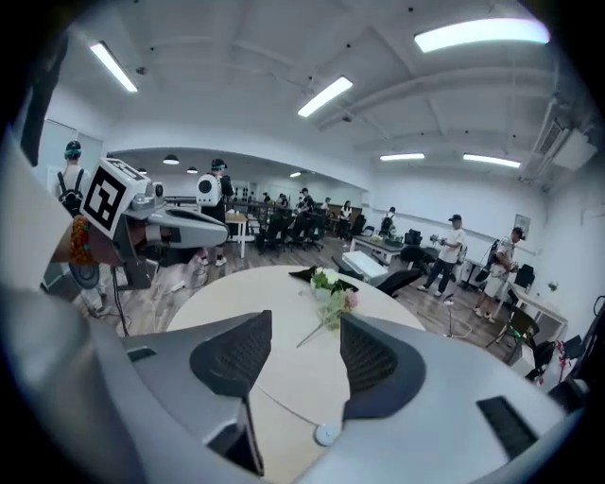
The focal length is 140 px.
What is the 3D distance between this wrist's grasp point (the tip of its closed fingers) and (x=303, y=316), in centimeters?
46.5

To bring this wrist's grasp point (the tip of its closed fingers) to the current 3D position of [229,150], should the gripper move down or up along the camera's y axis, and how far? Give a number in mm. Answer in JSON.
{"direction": "up", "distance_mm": 2076}

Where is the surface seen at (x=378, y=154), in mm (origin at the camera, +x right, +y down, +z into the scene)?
(2374, -2904, 3895)

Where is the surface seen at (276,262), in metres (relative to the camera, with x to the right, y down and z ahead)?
(-0.561, 0.357, 2.745)

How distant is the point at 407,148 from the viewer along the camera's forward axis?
2939 mm

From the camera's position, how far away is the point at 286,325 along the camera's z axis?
0.46 metres

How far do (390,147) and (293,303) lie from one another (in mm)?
4706

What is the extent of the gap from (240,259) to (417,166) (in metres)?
5.61

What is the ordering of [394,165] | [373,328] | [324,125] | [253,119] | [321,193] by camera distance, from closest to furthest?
[373,328], [253,119], [324,125], [394,165], [321,193]

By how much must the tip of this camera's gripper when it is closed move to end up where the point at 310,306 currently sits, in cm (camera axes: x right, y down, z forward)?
(2.9, 21.1, 46.7)

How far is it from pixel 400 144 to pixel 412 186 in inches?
56.99

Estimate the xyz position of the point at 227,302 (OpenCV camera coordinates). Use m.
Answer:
(-0.307, 0.232, 0.501)

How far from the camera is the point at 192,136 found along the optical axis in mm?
2081

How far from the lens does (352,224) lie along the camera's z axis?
5.72 m

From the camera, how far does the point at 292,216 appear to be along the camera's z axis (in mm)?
2669

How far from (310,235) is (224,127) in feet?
10.56

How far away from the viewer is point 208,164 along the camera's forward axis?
3996 mm

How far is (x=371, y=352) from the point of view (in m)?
0.06

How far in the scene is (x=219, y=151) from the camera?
8.280ft

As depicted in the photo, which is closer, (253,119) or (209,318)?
(209,318)

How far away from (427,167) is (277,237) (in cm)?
485.4

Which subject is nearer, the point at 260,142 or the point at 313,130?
the point at 260,142

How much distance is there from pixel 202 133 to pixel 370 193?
553.1 cm

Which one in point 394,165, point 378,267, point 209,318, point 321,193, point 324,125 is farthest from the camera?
point 321,193

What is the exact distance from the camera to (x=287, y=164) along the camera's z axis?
3.37 m

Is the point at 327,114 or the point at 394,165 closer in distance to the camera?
the point at 327,114

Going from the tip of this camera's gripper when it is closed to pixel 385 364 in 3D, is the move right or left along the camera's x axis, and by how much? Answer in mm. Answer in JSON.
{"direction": "right", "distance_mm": 45}
